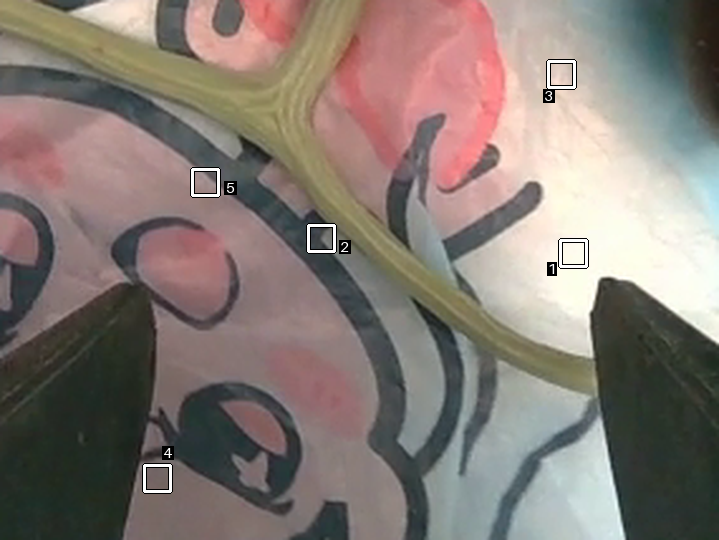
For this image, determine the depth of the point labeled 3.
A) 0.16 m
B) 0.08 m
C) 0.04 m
A)
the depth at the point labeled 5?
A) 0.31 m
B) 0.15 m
B)
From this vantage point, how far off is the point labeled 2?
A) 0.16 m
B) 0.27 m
A)
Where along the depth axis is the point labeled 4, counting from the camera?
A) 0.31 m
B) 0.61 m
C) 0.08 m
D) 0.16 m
D)
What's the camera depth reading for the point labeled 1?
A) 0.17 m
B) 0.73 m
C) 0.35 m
A)
